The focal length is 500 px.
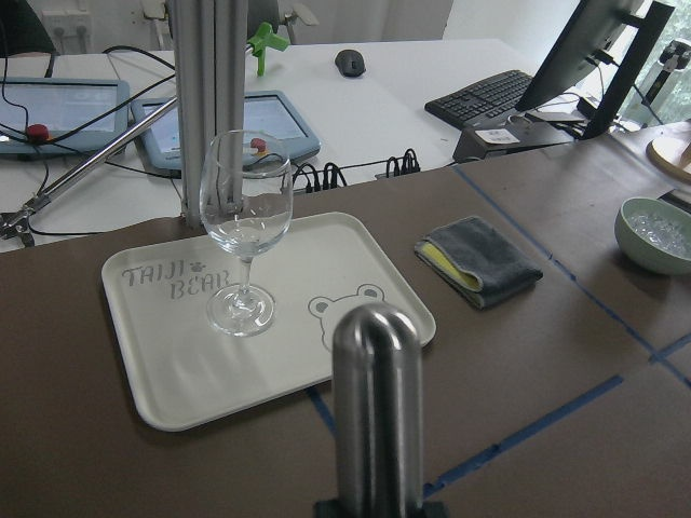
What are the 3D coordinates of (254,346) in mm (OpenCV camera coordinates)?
(-89, 82, 485)

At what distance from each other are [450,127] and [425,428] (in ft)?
2.680

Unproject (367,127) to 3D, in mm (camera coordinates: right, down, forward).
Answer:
(46, -287, 1073)

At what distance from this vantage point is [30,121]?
0.852 meters

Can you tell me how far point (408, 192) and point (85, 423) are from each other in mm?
481

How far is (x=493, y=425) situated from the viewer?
46.8cm

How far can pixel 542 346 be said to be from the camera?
21.69 inches

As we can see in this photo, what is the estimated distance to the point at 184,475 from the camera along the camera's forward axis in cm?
39.2

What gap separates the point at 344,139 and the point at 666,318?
0.654 metres

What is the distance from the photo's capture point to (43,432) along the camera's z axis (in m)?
0.395

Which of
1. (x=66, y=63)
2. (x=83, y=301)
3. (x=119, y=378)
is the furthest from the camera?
(x=66, y=63)

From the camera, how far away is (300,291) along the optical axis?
543 mm

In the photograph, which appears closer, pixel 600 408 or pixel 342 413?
pixel 342 413

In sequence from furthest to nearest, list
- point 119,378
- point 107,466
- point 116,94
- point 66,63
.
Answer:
point 66,63 > point 116,94 > point 119,378 > point 107,466

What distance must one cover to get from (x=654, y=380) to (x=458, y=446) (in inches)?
10.03

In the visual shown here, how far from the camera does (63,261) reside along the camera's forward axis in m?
0.508

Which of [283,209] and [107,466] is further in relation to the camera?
[283,209]

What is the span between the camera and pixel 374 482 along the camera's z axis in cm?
12.2

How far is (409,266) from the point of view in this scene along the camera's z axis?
1.983ft

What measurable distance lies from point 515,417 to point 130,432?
344 millimetres

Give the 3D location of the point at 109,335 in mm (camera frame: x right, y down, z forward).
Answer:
(-218, 67, 462)

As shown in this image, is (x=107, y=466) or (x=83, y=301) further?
(x=83, y=301)

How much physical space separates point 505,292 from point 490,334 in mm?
70
